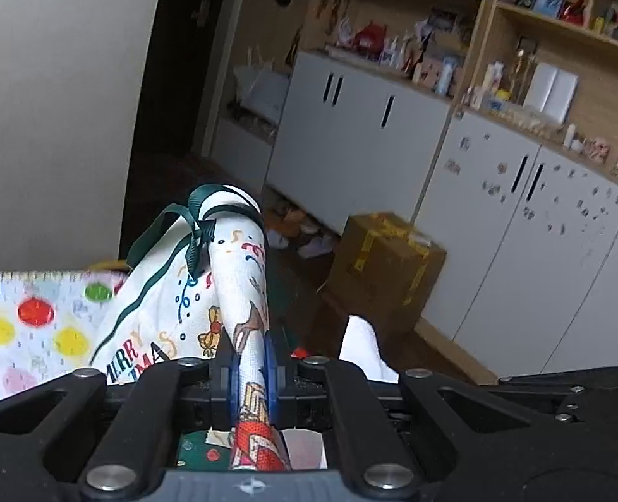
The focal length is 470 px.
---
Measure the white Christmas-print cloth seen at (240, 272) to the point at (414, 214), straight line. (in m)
1.91 meters
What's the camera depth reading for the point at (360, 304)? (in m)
1.90 meters
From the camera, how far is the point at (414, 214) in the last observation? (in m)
1.99 meters
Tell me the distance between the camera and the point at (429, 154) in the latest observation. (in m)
1.90 meters
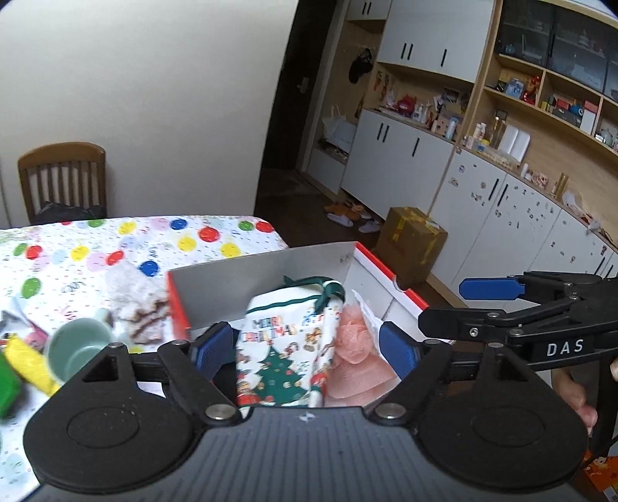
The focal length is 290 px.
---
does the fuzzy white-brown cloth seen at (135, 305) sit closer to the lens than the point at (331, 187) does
yes
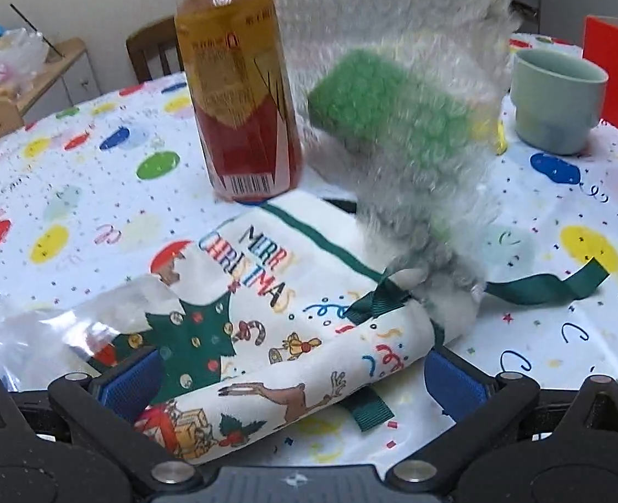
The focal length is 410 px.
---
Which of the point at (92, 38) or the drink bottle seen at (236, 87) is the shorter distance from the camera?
the drink bottle seen at (236, 87)
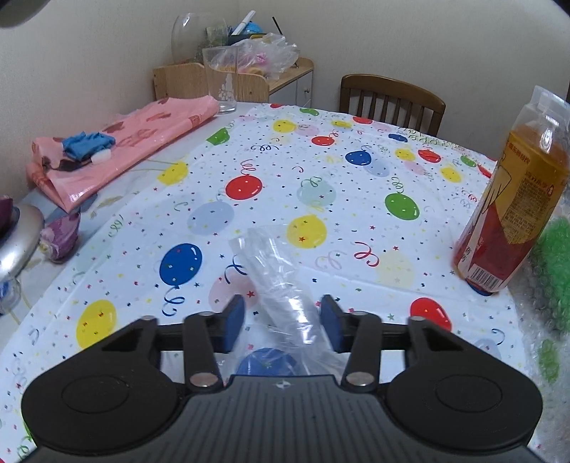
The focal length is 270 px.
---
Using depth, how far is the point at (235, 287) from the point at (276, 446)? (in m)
0.17 meters
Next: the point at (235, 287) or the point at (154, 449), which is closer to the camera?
the point at (154, 449)
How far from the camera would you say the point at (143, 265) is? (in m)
0.21 meters
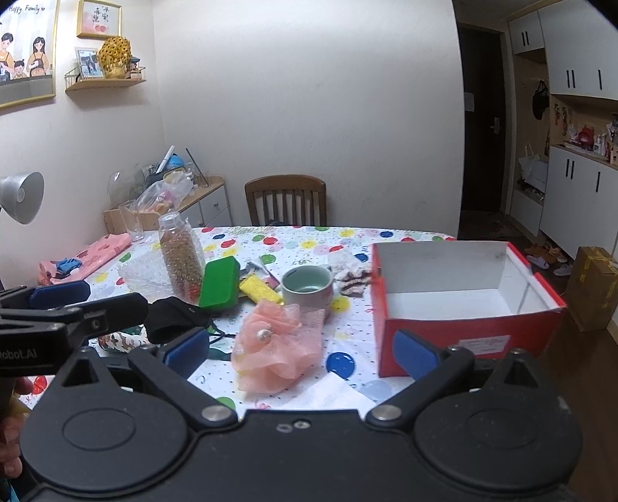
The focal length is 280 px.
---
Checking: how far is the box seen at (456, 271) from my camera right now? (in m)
0.49 meters
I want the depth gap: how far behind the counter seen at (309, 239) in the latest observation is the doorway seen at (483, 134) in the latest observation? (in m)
1.58 meters
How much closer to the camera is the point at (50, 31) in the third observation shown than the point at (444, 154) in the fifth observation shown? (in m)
0.32 meters
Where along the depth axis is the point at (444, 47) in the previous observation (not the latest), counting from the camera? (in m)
0.73 meters
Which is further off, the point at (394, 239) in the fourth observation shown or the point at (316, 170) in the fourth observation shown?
the point at (316, 170) in the fourth observation shown
